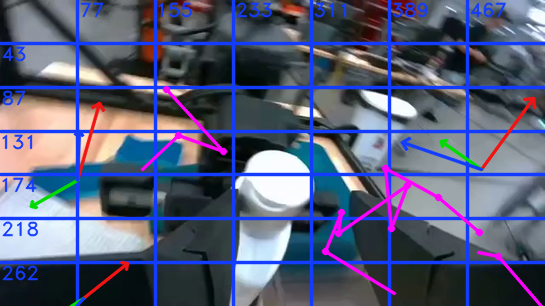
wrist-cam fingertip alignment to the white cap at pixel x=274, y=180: 0.01m left, then 0.01m up.
